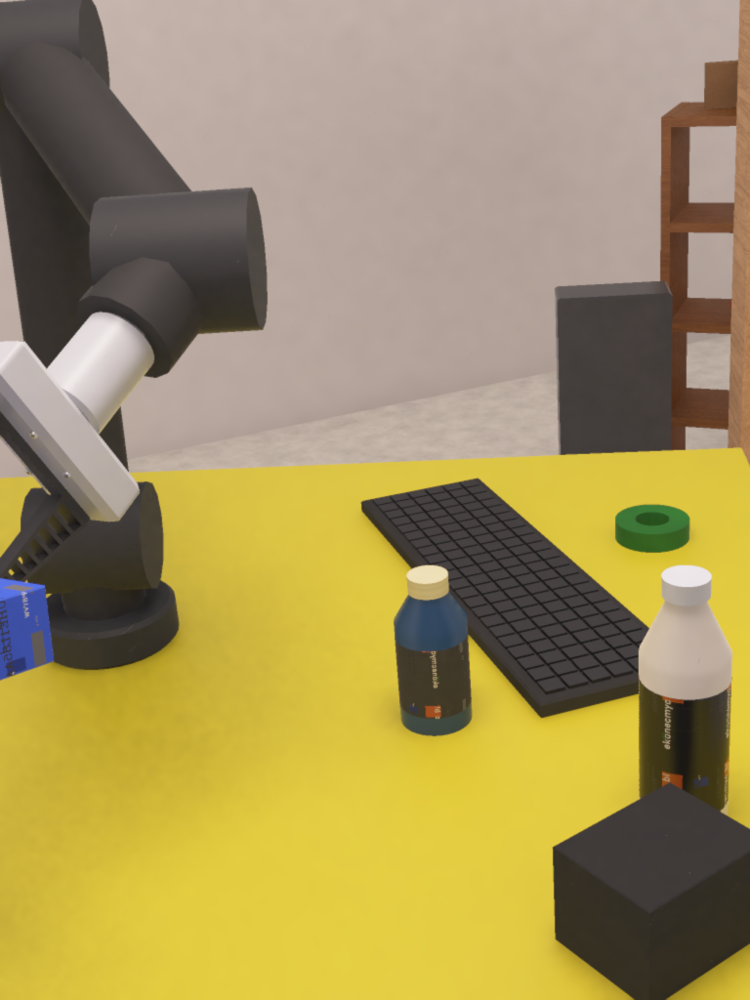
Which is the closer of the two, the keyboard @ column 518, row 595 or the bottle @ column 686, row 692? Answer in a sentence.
Measured from the camera, the closer of the keyboard @ column 518, row 595 and the bottle @ column 686, row 692 is the bottle.

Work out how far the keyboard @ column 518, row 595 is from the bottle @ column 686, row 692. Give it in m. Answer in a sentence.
The estimated distance from the bottle @ column 686, row 692 to the keyboard @ column 518, row 595 is 0.346 metres.

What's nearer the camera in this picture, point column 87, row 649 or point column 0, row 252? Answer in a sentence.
Between point column 87, row 649 and point column 0, row 252, the one that comes first in depth is point column 87, row 649.

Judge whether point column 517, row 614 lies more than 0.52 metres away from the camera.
yes

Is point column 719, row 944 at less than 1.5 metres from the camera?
yes

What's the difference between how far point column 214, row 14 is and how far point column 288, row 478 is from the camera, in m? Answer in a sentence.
Compared with point column 288, row 478, point column 214, row 14 is farther from the lens by 2.124 metres.

